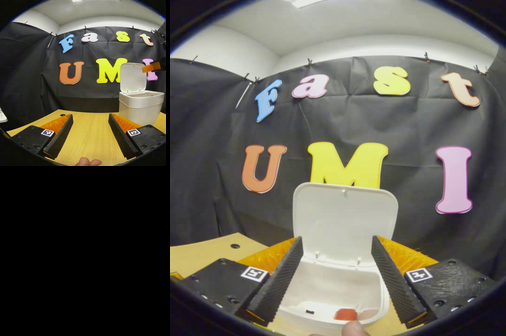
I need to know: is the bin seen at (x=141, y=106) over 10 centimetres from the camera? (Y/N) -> Y.
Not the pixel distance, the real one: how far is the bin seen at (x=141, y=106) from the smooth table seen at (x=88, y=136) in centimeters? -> They're about 32.3 centimetres apart.
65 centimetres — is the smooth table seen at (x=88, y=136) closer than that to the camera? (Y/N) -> Y.
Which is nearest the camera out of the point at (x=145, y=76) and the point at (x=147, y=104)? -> The point at (x=147, y=104) is in front.
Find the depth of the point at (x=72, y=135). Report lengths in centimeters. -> Looks like 30.9 centimetres.
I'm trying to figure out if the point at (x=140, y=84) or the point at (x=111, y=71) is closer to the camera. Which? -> the point at (x=140, y=84)
